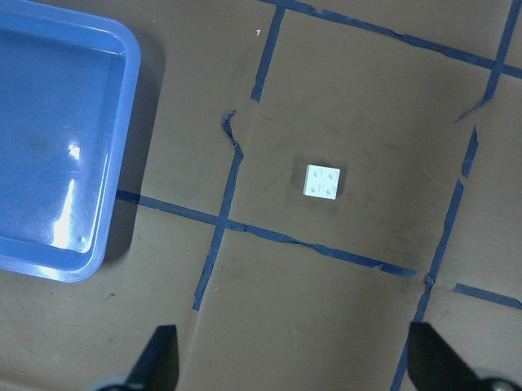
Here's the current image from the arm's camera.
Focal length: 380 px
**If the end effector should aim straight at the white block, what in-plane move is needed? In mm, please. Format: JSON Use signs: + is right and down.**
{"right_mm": 47, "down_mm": -52}

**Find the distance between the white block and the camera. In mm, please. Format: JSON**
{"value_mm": 382}

